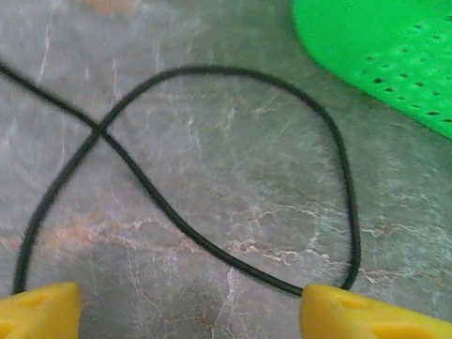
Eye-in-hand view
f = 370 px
Input: how far till the fingertips are even with the green basket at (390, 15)
Output: around 58mm
Input: vertical offset of the green basket from the tool axis in the end effector's frame?
Output: up: 64mm
Input: how far left-right is the green basket relative to the hand
Output: right: 64mm
